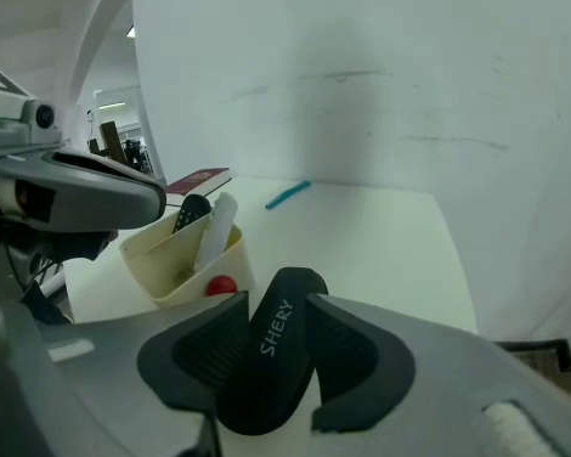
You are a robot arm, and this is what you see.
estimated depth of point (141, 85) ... 61 centimeters
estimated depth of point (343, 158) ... 46 centimeters
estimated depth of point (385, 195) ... 42 centimeters
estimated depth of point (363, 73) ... 32 centimeters
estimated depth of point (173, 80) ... 53 centimeters
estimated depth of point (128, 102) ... 271 centimeters
